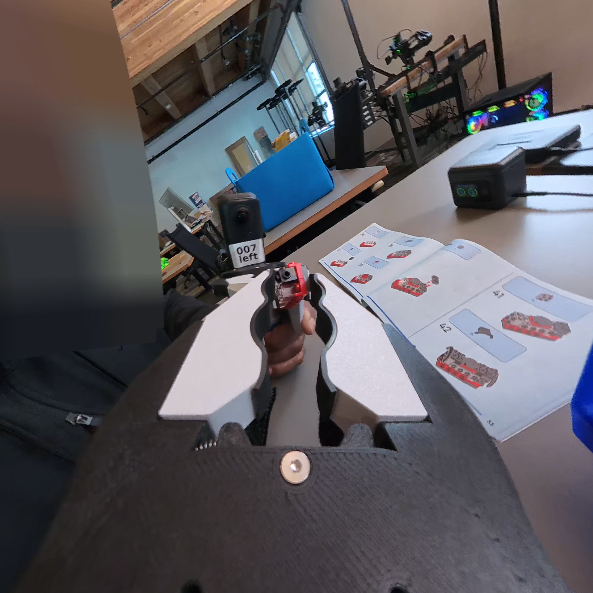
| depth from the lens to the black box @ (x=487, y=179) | 0.31 m. |
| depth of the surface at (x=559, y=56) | 1.89 m. |
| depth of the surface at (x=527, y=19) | 1.92 m. |
